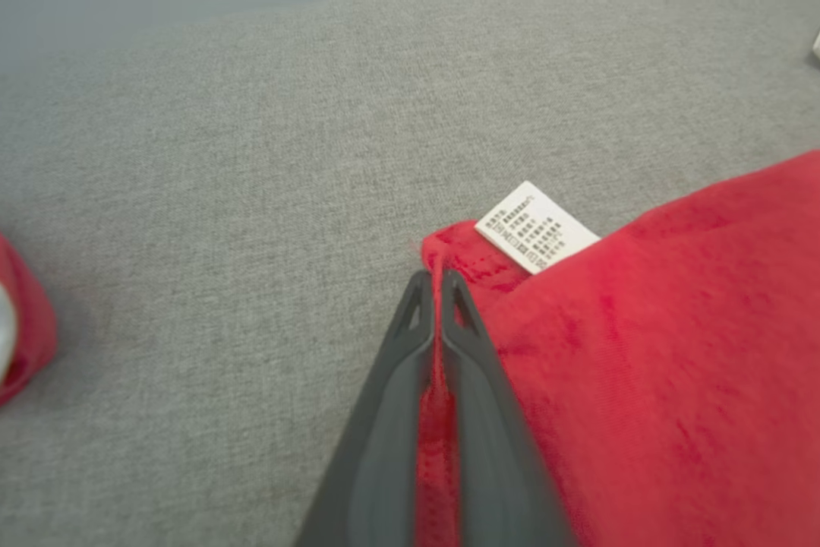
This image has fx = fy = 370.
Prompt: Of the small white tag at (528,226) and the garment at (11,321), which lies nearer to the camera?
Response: The garment is the nearer one.

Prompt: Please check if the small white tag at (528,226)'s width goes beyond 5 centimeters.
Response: nope

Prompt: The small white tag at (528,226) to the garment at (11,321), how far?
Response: Estimated: 5.2 inches.

